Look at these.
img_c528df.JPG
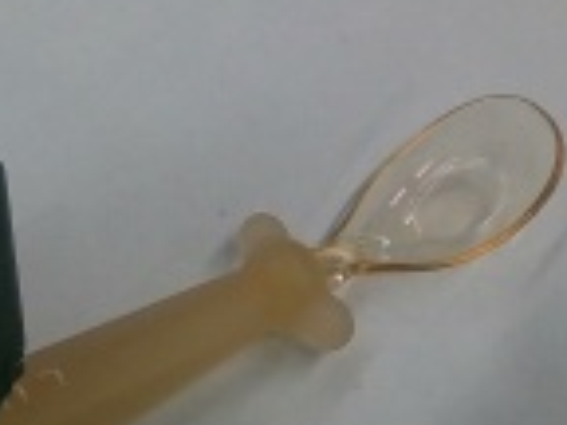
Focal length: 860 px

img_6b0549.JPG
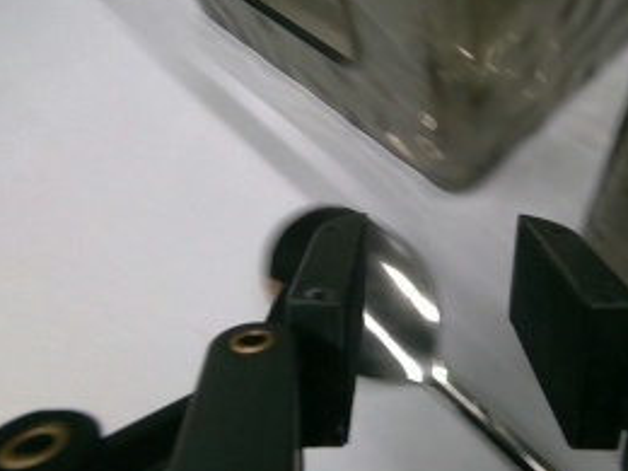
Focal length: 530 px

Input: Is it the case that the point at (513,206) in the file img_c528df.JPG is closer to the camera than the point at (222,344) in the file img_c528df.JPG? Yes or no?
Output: no
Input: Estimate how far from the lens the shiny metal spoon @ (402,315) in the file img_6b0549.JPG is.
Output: roughly 138 millimeters
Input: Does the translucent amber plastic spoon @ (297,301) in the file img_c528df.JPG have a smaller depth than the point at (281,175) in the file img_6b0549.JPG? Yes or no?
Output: yes
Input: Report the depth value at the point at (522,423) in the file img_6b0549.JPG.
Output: roughly 117 millimeters
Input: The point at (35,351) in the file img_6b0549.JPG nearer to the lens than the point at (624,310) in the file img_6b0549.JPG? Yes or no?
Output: no
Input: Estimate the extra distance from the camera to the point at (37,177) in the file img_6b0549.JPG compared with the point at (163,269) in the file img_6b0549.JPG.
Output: roughly 35 millimeters
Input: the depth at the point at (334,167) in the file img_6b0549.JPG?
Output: roughly 167 millimeters
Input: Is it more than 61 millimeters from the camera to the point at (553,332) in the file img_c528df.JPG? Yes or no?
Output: yes
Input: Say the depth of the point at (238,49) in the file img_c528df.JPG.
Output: roughly 182 millimeters
